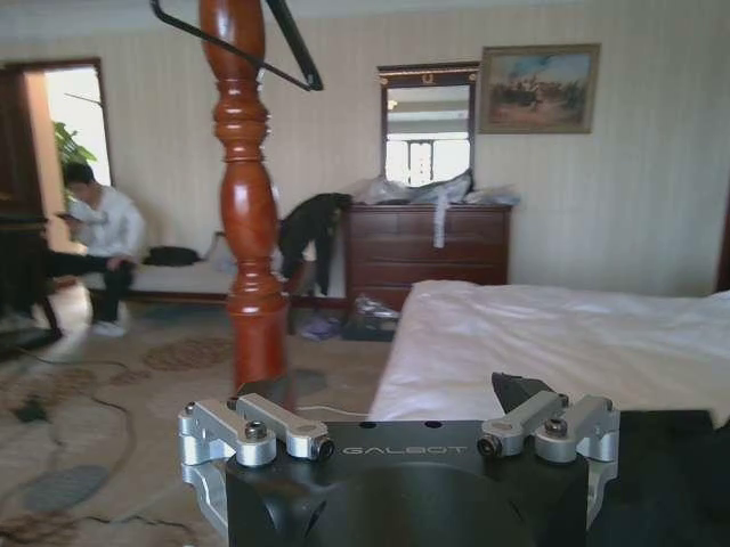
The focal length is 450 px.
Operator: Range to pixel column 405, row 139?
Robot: 346 cm
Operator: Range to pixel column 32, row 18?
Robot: 379 cm
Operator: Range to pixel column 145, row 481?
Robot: 156 cm
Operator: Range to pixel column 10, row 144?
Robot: 390 cm
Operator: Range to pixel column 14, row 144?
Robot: 394 cm
